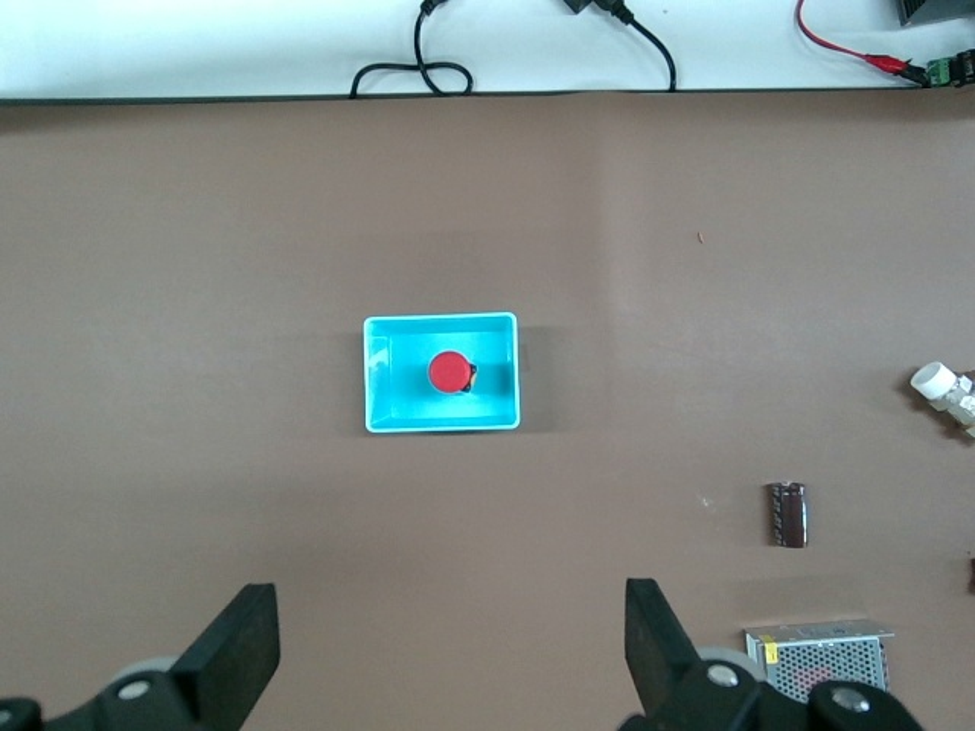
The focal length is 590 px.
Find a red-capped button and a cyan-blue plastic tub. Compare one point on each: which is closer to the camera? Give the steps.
Red-capped button: pixel (448, 372), depth: about 53.9 cm
Cyan-blue plastic tub: pixel (390, 401), depth: about 61.6 cm
Depths: 53.9 < 61.6
Closer: red-capped button
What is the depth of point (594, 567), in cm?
60.9
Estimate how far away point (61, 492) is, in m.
0.632
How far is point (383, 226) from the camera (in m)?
0.632
